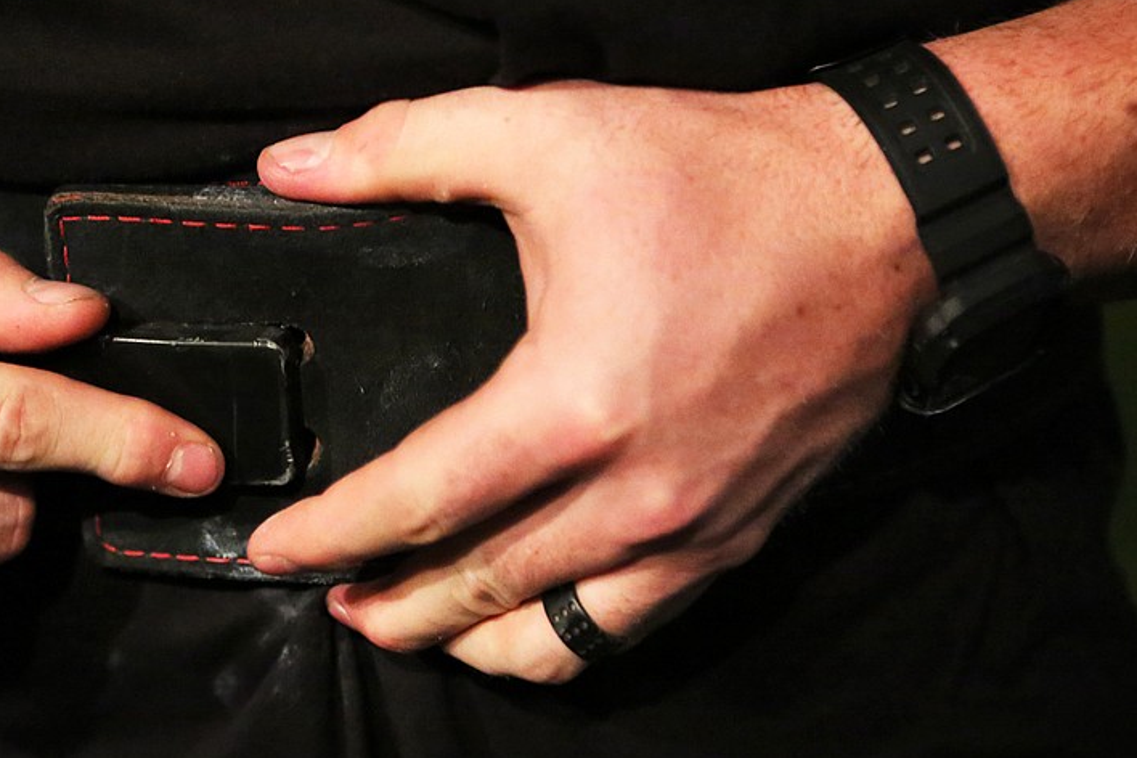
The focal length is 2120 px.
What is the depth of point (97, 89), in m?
0.504
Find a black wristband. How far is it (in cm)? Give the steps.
Pixel: (953, 225)
Opposite edges: (903, 40), (998, 379)
Span in pixels = sqrt((998 - 903)^2 + (379 - 40)^2) = 352 px
Actual span: about 7.7 cm
Distance from the camera = focal length * actual span / span in pixels = 2120 * 7.7 / 352 = 46.4 cm
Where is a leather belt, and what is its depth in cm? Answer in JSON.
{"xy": [318, 339], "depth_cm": 50.0}
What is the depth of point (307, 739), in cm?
53.0
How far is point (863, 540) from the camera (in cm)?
52.7
